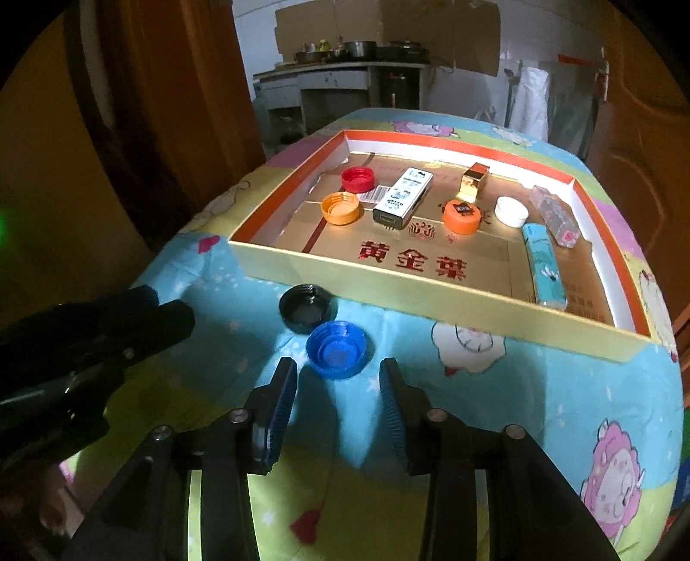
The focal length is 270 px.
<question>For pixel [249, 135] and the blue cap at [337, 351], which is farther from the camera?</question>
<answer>Pixel [249, 135] is the farther one.</answer>
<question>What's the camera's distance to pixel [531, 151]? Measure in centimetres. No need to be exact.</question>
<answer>It's roughly 33 cm from the lens.</answer>
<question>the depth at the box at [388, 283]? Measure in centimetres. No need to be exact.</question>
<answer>Estimated at 13 cm.</answer>
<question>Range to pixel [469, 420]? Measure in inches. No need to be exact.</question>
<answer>That's 4 in.</answer>
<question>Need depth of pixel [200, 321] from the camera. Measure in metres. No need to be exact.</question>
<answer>Estimated at 0.16 m.</answer>
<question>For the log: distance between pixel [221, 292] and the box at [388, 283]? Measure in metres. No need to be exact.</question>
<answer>About 0.12 m apart.</answer>
